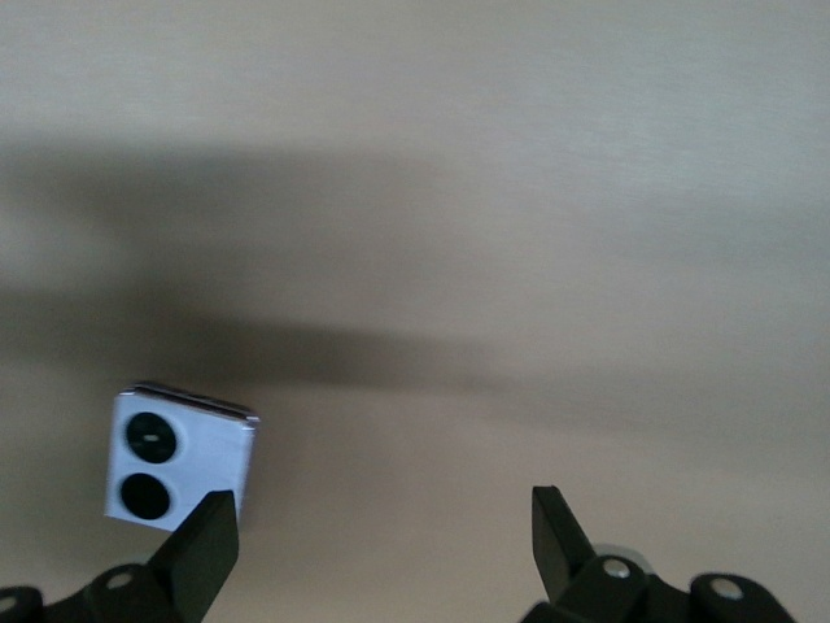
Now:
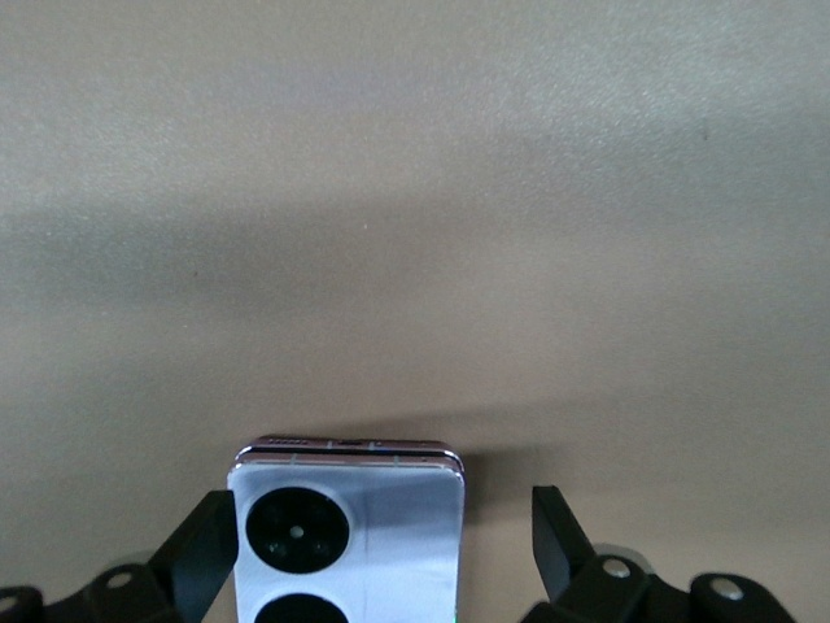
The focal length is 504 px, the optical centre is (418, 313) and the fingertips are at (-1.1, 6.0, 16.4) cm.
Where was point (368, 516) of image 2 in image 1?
[193, 440]
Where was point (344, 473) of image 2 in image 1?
[185, 412]
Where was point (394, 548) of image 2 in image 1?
[203, 460]
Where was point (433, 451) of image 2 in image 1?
[242, 412]
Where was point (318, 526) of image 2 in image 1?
[163, 437]
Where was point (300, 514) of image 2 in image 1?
[154, 429]
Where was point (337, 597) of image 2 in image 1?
[168, 480]
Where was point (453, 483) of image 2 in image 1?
[243, 432]
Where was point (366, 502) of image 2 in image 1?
[193, 432]
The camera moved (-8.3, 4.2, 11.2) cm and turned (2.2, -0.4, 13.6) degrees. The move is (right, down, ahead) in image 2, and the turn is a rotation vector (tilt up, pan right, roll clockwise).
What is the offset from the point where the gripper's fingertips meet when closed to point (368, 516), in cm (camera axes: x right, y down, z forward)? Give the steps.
Same point in image 1: (193, 440)
Lens distortion: small
Without the rotation = (193, 440) rotated by (-2.2, 0.4, -13.6) degrees = (233, 510)
Parallax in x = 233 − 368 = -135 px
Pixels from centre = 233 − 418 = -185 px
Depth = (focal length × move right − pixels from centre × move ahead) ÷ parallax = (504 × (-8.3) − (-185) × 11.2) ÷ (-135) = (-4183.2 − (-2072)) ÷ (-135) = -2111.2 ÷ (-135) = 15.6 cm
Right of the camera = (x − centre x) × depth ÷ focal length = (368 − 418) × 15.6 ÷ 504 = -1.5 cm
Down from the camera = (y − centre y) × depth ÷ focal length = (516 − 313) × 15.6 ÷ 504 = 6.3 cm
From the fingertips = (right, down, depth) − fingertips = (-1.5, 6.3, 15.6) − (-1.1, 6.0, 16.4) = (-0.4, 0.3, -0.8) cm
Is that point where the fingertips would close? yes
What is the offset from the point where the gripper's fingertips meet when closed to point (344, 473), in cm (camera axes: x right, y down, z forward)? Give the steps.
Same point in image 1: (185, 412)
Lens distortion: small
Without the rotation = (185, 412) rotated by (-2.2, 0.4, -13.6) degrees = (219, 484)
Parallax in x = 219 − 344 = -125 px
Pixels from centre = 219 − 418 = -199 px
Depth = (focal length × move right − pixels from centre × move ahead) ÷ parallax = (504 × (-8.3) − (-199) × 11.2) ÷ (-125) = (-4183.2 − (-2228.8)) ÷ (-125) = -1954.4 ÷ (-125) = 15.6 cm
Right of the camera = (x − centre x) × depth ÷ focal length = (344 − 418) × 15.6 ÷ 504 = -2.3 cm
Down from the camera = (y − centre y) × depth ÷ focal length = (473 − 313) × 15.6 ÷ 504 = 5.0 cm
From the fingertips = (right, down, depth) − fingertips = (-2.3, 5.0, 15.6) − (-1.1, 6.0, 16.4) = (-1.2, -1.0, -0.8) cm
Is that point where the fingertips would close? maybe
